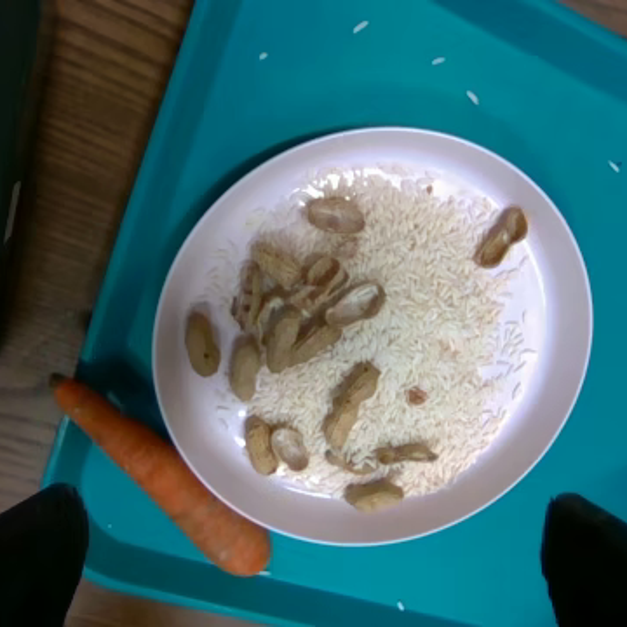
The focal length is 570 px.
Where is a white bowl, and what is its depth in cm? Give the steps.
Location: (309, 516)
Endpoints: (154, 336), (591, 336)
Apparent span = 591 - 154 = 437 px
True span: about 18.4 cm
Distance from the camera = focal length * true span / apparent span = 570 * 18.4 / 437 = 24.0 cm
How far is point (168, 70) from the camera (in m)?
0.214
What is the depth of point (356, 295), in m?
0.230
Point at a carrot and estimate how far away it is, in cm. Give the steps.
Location: (232, 540)
Endpoints: (50, 377), (263, 568)
Apparent span = sqrt((263 - 50)^2 + (568 - 377)^2) = 286 px
True span: about 12.4 cm
Distance from the camera = focal length * true span / apparent span = 570 * 12.4 / 286 = 24.7 cm
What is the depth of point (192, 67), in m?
0.202
